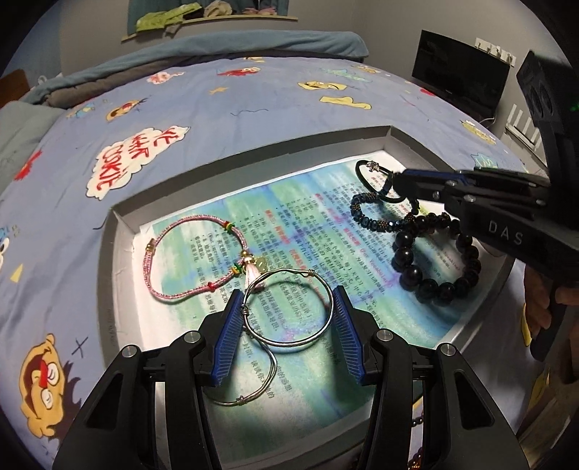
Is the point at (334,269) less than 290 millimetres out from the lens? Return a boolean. True
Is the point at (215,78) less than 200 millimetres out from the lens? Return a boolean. False
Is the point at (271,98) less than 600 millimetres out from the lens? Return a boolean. True
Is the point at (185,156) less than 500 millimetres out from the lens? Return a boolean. True
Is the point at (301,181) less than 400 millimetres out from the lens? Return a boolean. True
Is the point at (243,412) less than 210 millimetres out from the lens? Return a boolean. True
